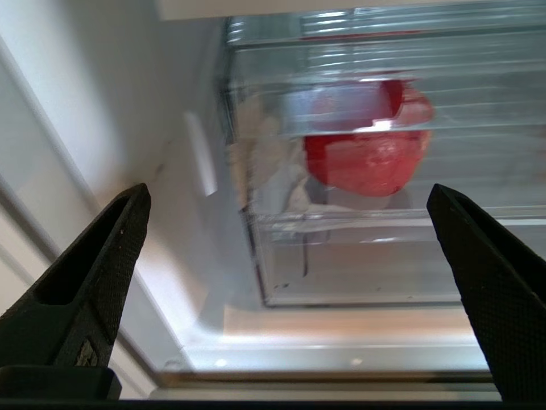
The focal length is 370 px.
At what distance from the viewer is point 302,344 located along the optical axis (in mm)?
211

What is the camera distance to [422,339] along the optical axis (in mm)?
207

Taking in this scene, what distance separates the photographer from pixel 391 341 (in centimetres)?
21.0

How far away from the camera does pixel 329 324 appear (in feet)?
0.69

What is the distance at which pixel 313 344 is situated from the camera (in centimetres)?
21.1

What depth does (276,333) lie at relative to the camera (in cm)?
20.8

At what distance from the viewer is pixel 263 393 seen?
0.24 metres

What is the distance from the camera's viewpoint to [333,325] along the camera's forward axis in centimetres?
21.1
